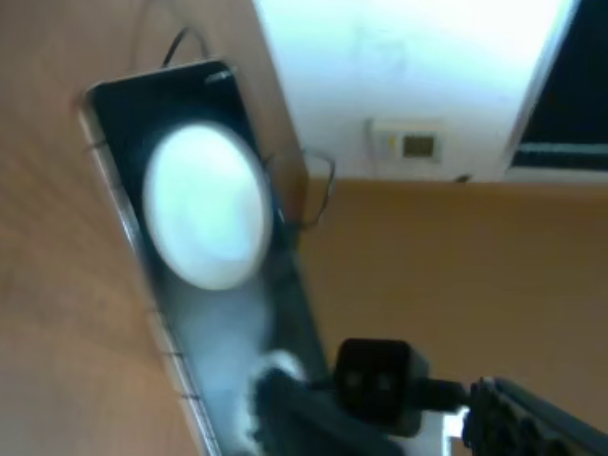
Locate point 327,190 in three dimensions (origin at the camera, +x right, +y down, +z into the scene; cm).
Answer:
(4.6, -8.2, 114.5)

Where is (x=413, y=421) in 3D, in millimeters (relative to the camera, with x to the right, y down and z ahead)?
(51, 92, 261)

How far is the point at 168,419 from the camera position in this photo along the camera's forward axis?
20.62 inches

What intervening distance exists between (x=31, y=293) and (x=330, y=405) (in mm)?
208

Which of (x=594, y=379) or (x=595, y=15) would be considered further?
(x=594, y=379)

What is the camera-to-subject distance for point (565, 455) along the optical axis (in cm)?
8.0

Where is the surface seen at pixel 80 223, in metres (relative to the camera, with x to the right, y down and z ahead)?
(-0.157, -0.003, 0.350)

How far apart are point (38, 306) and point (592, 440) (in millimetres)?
316

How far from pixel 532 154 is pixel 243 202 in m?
0.871

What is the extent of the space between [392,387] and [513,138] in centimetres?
73.8

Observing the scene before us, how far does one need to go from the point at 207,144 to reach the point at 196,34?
1.234 ft

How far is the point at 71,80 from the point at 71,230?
0.330ft

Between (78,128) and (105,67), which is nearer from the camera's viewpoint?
(78,128)

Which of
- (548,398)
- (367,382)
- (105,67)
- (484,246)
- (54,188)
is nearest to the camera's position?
(367,382)

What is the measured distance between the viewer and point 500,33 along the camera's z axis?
68.9 cm

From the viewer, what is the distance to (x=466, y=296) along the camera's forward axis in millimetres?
1003

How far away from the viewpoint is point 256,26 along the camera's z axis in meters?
0.678

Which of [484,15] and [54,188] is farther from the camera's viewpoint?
[484,15]

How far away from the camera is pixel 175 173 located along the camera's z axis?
16.5 cm

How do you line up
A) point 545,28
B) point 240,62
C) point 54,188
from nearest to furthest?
1. point 54,188
2. point 240,62
3. point 545,28

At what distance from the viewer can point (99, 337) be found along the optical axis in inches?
15.20

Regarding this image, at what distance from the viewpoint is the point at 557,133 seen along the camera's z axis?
2.905 feet

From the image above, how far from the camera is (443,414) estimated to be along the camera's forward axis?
0.265 metres
